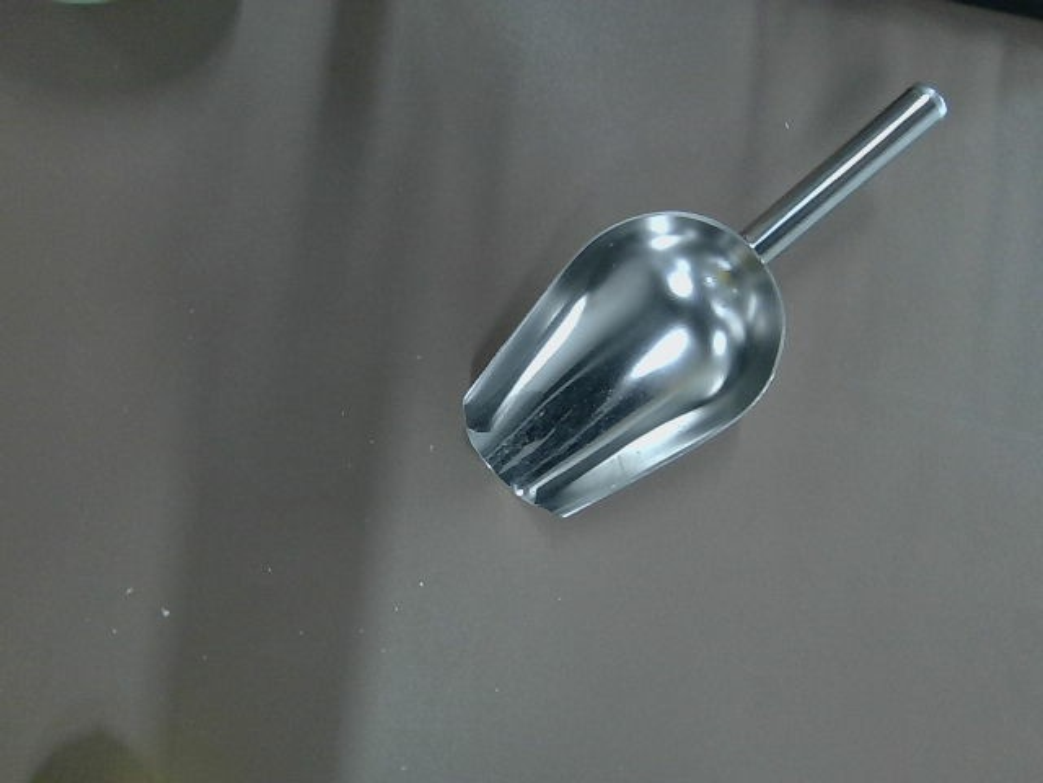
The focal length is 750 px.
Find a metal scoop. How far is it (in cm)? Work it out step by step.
Location: (636, 384)
Endpoints: (648, 214), (781, 347)
Span in pixels = √((781 − 648)² + (347 − 214)²) = 188 px
True span ≈ 7.7 cm
Distance = focal length × true span ÷ span in pixels = 750 × 7.7 ÷ 188 = 30.7 cm
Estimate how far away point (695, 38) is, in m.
0.350
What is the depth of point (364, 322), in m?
0.347
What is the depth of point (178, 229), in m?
0.343
